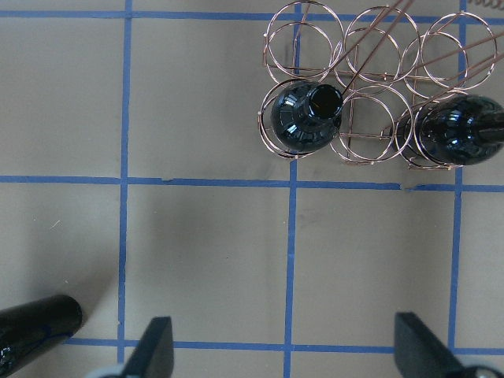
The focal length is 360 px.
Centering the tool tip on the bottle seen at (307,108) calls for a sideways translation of 2.8 centimeters to the right.
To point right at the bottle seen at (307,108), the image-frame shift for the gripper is up.
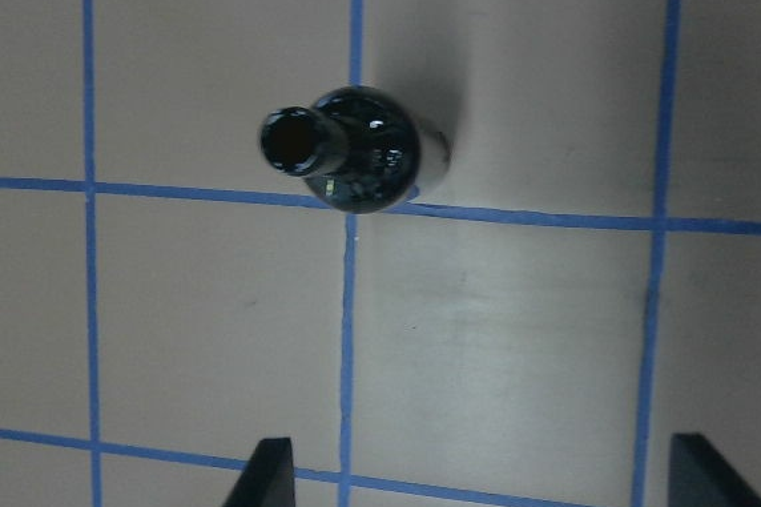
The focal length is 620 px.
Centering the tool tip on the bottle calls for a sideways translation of 4.4 centimeters to the left.
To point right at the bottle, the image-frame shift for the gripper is up.
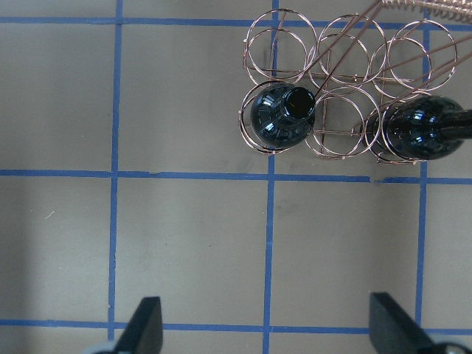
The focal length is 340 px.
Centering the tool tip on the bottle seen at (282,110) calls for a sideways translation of 2.5 centimeters to the right.
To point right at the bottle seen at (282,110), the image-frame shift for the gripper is up.
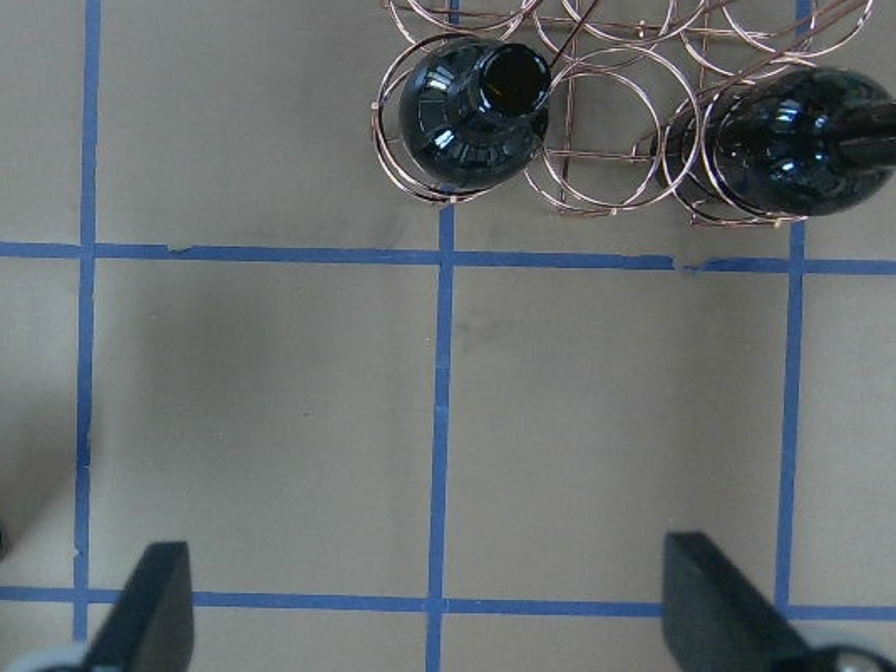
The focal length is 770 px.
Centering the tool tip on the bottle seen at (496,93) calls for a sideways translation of 3.4 centimeters to the right.
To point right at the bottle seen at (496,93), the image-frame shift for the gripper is up.
